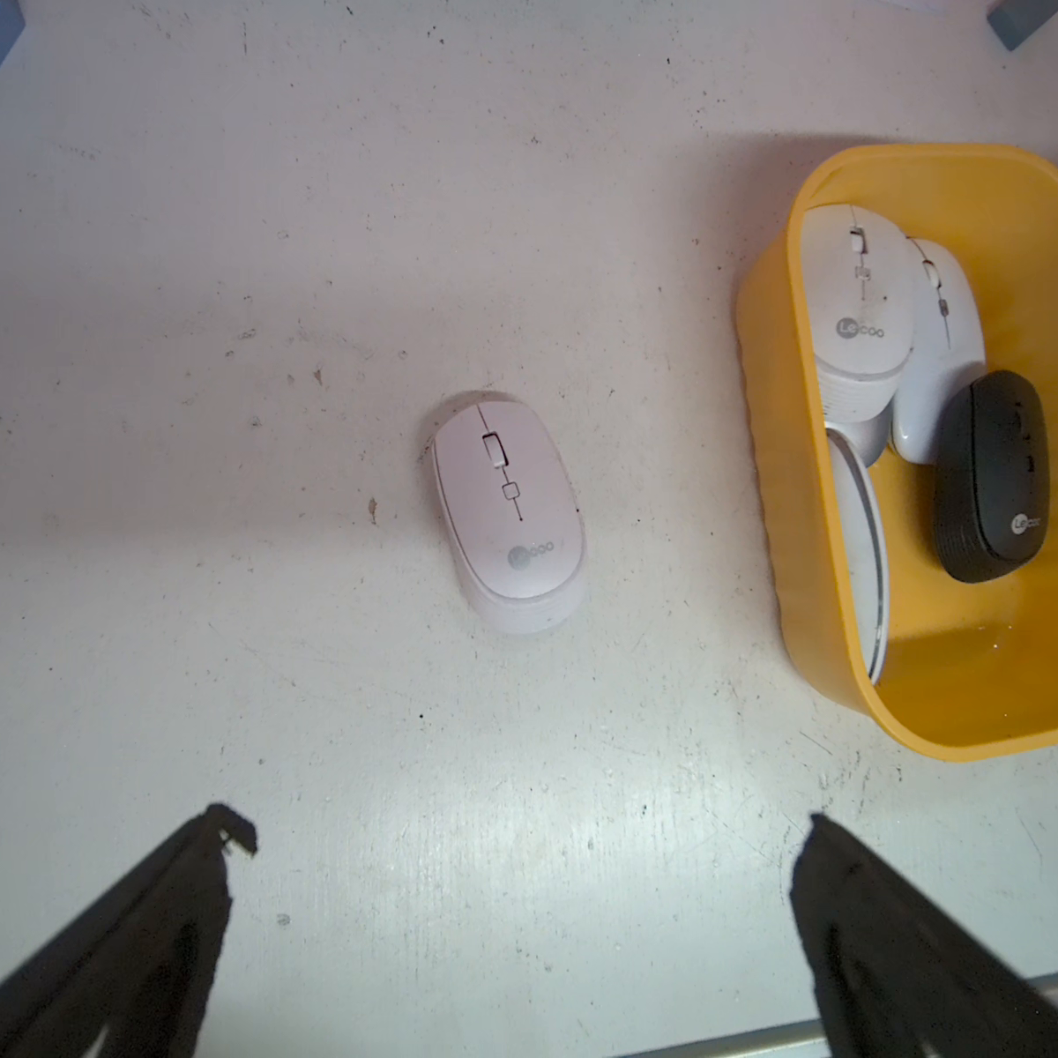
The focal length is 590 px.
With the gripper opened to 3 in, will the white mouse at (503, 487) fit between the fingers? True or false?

True.

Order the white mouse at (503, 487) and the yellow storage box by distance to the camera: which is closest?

The white mouse.

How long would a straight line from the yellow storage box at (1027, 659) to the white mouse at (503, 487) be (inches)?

Roughly 11.1 in.

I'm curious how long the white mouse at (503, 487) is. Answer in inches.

Roughly 3.9 in.

